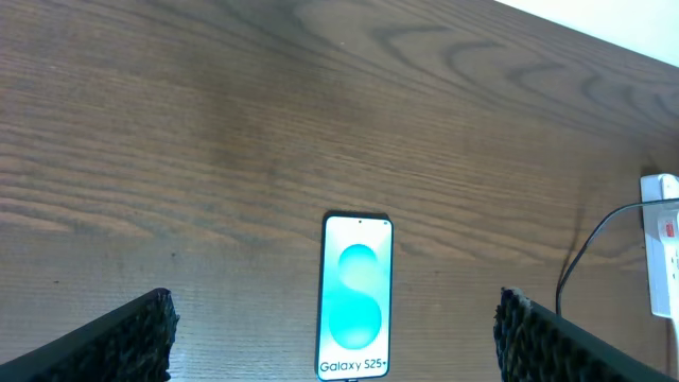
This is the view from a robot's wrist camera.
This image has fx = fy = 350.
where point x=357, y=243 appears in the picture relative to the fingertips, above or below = above
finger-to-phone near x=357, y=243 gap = 255 mm
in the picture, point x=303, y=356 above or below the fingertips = below
